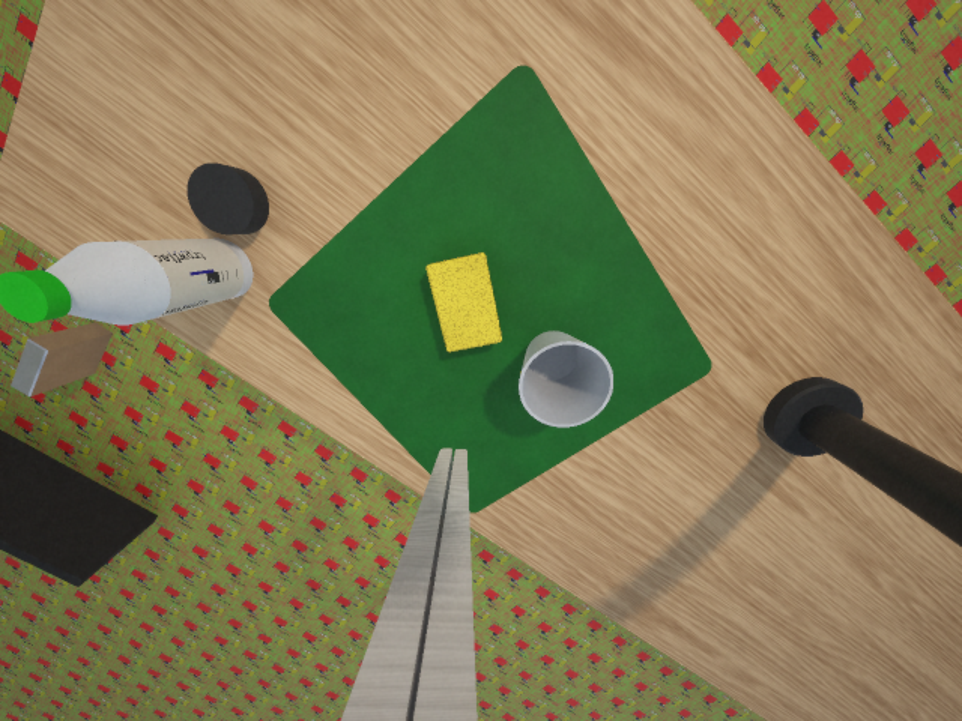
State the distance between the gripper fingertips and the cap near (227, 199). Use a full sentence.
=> Measured from the fingertips, the cap near (227, 199) is 35.8 centimetres away.
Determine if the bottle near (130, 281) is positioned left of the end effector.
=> Yes
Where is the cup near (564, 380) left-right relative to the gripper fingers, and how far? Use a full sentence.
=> I need to move sideways to line up with the cup near (564, 380), and the move is 9.5 centimetres to the right.
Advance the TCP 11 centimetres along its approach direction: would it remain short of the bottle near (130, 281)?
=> Yes
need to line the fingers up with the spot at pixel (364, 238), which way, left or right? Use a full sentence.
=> Relative to the end effector, the spot at pixel (364, 238) falls on the left.
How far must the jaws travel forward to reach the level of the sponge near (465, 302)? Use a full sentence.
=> The remaining forward travel before the fingers are even with the sponge near (465, 302) is 25.4 centimetres.
